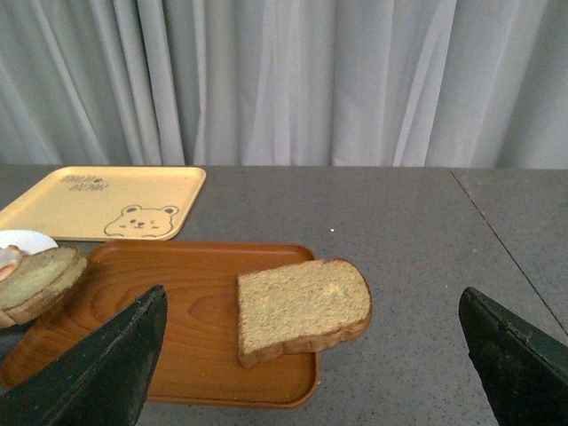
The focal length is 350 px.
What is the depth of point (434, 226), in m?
0.546
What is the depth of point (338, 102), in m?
0.639
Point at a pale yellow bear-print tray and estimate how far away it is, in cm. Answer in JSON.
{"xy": [102, 200], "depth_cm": 62.3}
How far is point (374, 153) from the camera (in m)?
0.686
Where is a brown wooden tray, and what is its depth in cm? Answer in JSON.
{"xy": [187, 303], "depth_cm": 41.9}
